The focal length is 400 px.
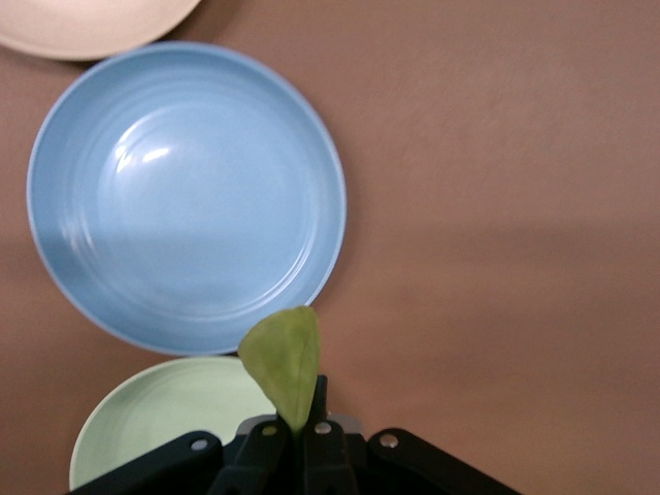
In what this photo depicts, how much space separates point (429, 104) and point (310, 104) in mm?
82

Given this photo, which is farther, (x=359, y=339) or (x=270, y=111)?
(x=359, y=339)

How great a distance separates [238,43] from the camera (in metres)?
0.258

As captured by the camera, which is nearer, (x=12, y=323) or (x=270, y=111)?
(x=270, y=111)

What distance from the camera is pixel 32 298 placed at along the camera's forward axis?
0.278m

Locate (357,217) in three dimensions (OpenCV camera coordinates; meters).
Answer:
(0.018, -0.023, 0.284)

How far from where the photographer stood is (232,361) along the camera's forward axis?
0.908 ft

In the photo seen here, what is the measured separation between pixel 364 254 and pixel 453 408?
0.147 metres

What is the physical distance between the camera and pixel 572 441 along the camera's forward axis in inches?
13.04

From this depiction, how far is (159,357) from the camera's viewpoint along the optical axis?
291 millimetres

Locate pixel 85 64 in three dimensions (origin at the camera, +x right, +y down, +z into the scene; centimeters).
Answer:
(-15.9, -11.8, 25.3)

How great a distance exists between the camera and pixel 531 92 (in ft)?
0.910

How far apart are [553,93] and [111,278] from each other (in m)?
0.332

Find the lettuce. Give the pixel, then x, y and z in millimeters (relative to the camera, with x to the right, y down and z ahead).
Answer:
(284, 363), at (-16, 38, 132)

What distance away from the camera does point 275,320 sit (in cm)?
14.0

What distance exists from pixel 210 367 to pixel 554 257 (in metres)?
0.268

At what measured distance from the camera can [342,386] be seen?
307 millimetres
